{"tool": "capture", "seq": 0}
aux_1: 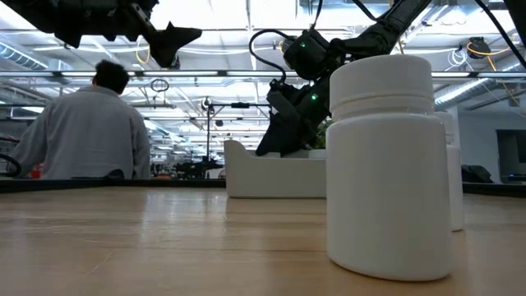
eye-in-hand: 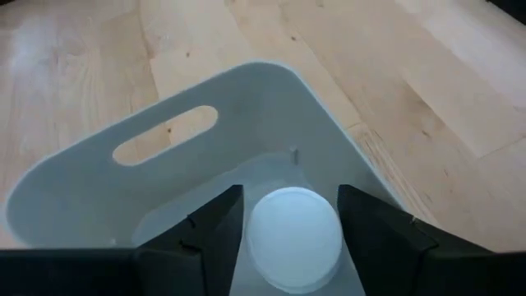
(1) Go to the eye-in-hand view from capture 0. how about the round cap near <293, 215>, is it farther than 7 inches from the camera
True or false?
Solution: false
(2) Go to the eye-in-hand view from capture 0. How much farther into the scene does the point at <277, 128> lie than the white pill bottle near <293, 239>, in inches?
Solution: 3.0
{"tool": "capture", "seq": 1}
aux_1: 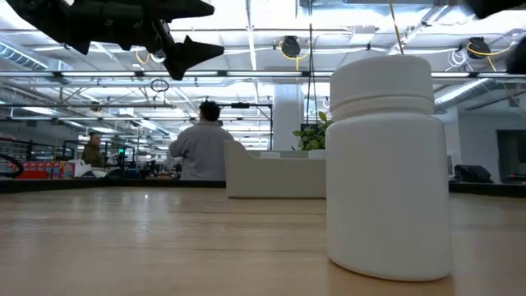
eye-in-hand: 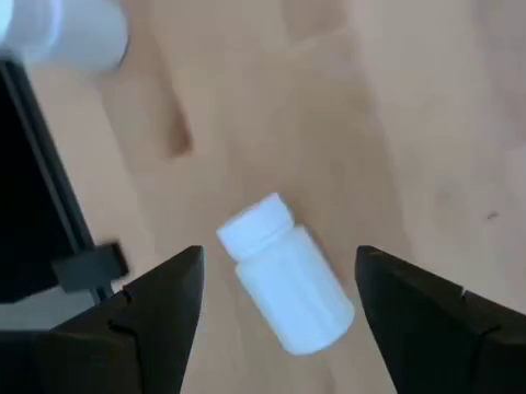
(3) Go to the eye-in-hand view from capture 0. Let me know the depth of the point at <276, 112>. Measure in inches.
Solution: 5.9
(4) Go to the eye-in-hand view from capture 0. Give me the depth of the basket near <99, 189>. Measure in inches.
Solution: 5.5
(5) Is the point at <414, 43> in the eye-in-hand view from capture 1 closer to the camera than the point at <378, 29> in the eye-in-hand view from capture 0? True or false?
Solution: true
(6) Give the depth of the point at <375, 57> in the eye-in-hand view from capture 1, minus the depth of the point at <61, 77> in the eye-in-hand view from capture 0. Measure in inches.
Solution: -4.0
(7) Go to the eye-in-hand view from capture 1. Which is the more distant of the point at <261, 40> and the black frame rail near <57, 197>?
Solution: black frame rail near <57, 197>
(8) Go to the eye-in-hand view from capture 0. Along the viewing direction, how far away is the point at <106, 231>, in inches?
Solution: 6.0
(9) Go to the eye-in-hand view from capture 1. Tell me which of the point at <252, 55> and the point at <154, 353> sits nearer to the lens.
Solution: point at <154, 353>
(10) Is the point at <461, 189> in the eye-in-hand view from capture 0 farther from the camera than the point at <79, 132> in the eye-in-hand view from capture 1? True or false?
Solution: false
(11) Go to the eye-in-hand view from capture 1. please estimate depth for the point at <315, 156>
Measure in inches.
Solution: 6.9
